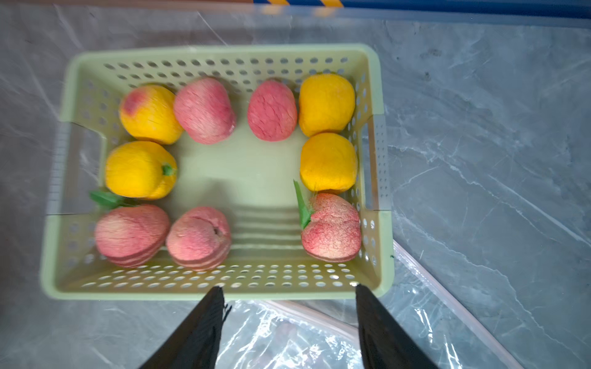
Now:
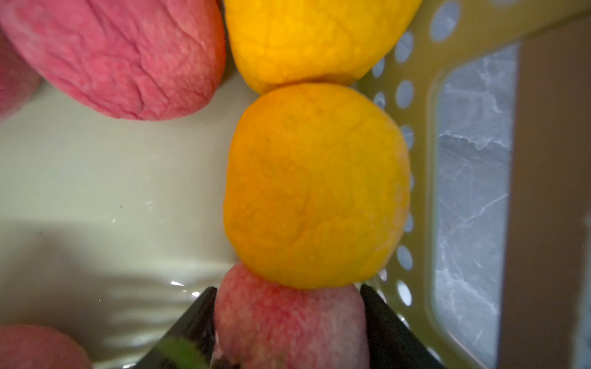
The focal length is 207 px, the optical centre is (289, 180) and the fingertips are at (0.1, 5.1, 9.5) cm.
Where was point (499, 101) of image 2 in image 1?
[408, 131]
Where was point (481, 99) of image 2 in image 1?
[399, 130]
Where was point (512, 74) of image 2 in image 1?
[412, 119]
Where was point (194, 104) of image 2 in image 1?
[287, 135]
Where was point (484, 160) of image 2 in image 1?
[406, 156]
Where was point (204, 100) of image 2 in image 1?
[289, 135]
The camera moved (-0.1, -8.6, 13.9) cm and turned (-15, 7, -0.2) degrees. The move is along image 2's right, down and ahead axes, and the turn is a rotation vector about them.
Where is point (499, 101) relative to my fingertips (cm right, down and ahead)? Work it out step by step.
Match in image 1: (408, 131)
Lens distortion: small
Without the rotation = (408, 131) rotated by (15, -7, 0.2) degrees = (386, 74)
Shift in x = 386 − 499 = -113 px
Pixels from centre = 386 − 289 = 97 px
Depth = (focal length × move right − pixels from centre × move ahead) ÷ shift = (207 × (-0.1) − 97 × 13.9) ÷ (-113) = (-20.7 − 1348.3) ÷ (-113) = -1369 ÷ (-113) = 12.1 cm
Right of the camera ≈ 12.3 cm
Down from the camera ≈ -4.3 cm
Offset = (right, down, depth) − fingertips = (12.3, -4.3, 12.1) − (0.1, 5.1, 9.5) = (12.2, -9.4, 2.6) cm
Between the fingers? no
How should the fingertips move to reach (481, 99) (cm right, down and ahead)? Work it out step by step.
Match in image 1: (399, 130)
Lens distortion: small
Without the rotation = (399, 130) rotated by (15, -7, 0.2) degrees = (378, 73)
Shift in x = 378 − 481 = -103 px
Pixels from centre = 378 − 289 = 89 px
Depth = (focal length × move right − pixels from centre × move ahead) ÷ shift = (207 × (-0.1) − 89 × 13.9) ÷ (-103) = (-20.7 − 1237.1) ÷ (-103) = -1257.8 ÷ (-103) = 12.2 cm
Right of the camera ≈ 11.4 cm
Down from the camera ≈ -4.5 cm
Offset = (right, down, depth) − fingertips = (11.4, -4.5, 12.2) − (0.1, 5.1, 9.5) = (11.3, -9.6, 2.7) cm
Between the fingers? no
